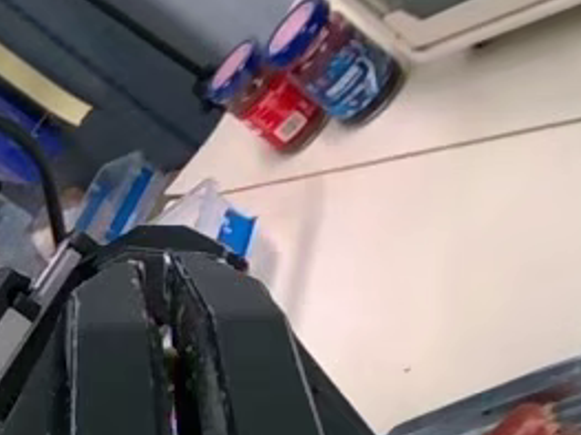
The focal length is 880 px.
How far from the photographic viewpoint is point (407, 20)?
1.795 feet

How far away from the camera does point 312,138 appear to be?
705 mm

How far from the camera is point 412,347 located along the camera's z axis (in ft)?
1.423

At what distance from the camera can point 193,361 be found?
0.080 meters

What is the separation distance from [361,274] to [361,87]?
0.159 meters

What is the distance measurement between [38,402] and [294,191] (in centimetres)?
61.7

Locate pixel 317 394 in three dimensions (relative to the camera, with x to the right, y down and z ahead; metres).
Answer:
(0.002, 0.015, 0.075)

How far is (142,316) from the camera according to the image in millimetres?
77

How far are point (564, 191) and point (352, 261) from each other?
153 millimetres

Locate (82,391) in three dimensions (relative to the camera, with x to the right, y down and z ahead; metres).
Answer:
(-0.016, 0.014, 0.067)

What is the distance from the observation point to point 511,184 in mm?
461

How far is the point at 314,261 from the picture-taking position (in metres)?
0.587

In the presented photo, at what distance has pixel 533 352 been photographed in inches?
14.45

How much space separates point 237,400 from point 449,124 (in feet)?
1.640

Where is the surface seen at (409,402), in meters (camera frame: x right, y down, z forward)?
(0.051, 0.082, 0.406)

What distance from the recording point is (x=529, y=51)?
20.72 inches
